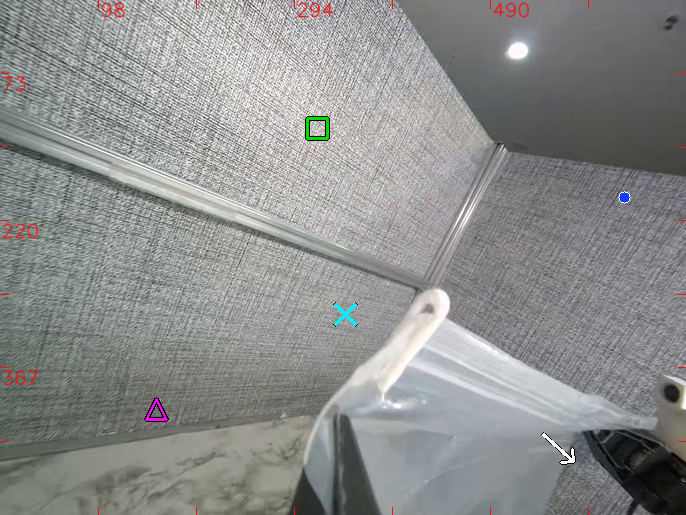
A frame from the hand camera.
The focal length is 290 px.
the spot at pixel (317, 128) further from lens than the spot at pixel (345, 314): No
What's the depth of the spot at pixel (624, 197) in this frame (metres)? Depth: 0.718 m.
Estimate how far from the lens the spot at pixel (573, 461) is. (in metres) That's 0.678 m.
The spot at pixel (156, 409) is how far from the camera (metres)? It's 0.587 m away.
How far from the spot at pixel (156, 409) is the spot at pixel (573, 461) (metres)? 0.924 m or so.
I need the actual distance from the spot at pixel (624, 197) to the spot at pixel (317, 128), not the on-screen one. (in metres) Roughly 0.725 m.
